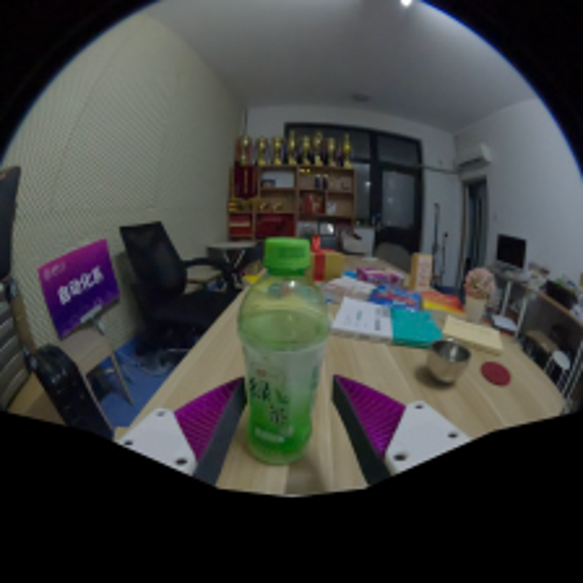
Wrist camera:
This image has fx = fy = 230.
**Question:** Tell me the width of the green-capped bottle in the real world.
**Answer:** Around 5.5 centimeters

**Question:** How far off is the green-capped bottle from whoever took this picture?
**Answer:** Around 14.1 centimeters

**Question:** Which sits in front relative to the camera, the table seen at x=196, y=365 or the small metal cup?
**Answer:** The small metal cup

